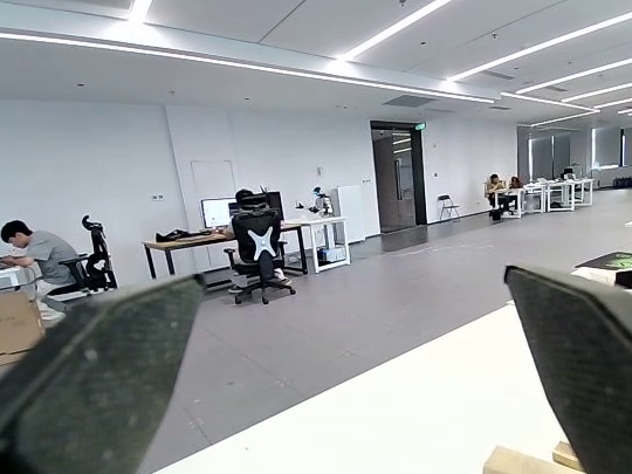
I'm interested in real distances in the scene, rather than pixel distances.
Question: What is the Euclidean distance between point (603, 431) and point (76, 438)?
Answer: The distance is about 3 in.

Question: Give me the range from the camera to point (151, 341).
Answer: Roughly 3 in from the viewpoint.

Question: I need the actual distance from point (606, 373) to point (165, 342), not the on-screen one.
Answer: That's roughly 3 in.

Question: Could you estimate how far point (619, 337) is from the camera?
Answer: I'd say 2 in.

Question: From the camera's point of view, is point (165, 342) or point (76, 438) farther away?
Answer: I think point (165, 342).

